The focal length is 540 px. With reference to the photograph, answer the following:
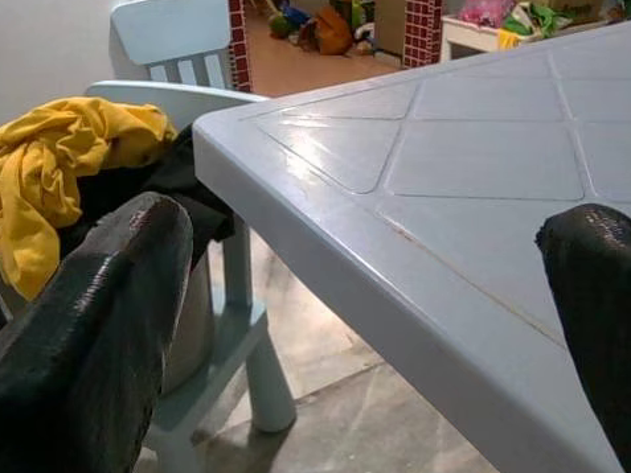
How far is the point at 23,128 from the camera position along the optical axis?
565mm

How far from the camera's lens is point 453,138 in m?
0.345

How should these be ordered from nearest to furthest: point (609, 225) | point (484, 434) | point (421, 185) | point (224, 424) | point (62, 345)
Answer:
point (62, 345) < point (609, 225) < point (484, 434) < point (421, 185) < point (224, 424)

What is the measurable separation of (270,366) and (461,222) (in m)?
0.782

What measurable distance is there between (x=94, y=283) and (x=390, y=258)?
18.1cm

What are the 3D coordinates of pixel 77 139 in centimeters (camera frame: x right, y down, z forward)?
(-25.1, -10.3, 56.2)

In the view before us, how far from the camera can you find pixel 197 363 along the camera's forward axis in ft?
2.655

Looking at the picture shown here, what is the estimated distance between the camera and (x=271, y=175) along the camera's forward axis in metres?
0.311

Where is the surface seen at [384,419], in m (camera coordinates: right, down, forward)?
(0.135, 0.361, 1.088)

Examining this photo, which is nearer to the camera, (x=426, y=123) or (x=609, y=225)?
(x=609, y=225)

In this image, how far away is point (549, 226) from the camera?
0.327 feet

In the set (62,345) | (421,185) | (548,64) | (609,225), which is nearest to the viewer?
(62,345)

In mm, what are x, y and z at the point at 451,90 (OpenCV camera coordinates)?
(108, -117, 421)

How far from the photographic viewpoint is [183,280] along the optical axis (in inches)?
3.90

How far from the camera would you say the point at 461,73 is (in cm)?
46.1

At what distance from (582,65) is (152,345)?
1.671 ft

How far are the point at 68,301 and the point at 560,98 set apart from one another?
0.420m

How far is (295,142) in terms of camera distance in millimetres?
347

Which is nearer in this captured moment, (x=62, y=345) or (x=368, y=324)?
(x=62, y=345)

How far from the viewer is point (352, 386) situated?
1160 mm

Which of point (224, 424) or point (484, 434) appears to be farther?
point (224, 424)

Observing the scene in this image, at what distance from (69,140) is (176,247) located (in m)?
0.530
